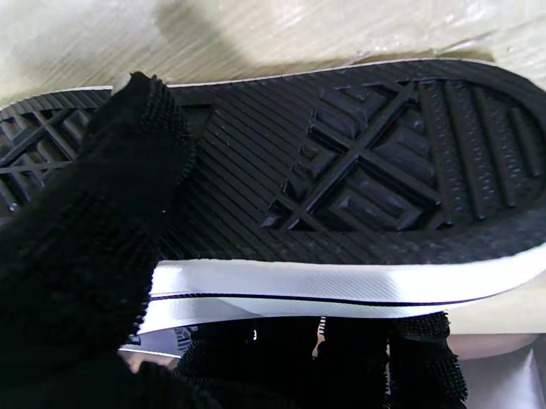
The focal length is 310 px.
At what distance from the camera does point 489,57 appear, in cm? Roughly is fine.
Point 489,57 sits about 8 cm away.
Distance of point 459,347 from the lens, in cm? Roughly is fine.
Around 37 cm.
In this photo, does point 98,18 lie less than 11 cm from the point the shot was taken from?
yes
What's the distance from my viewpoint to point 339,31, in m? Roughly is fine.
Point 339,31 sits about 0.08 m away.
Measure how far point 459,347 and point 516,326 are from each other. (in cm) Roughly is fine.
Looks like 7 cm.
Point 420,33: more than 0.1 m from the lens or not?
no
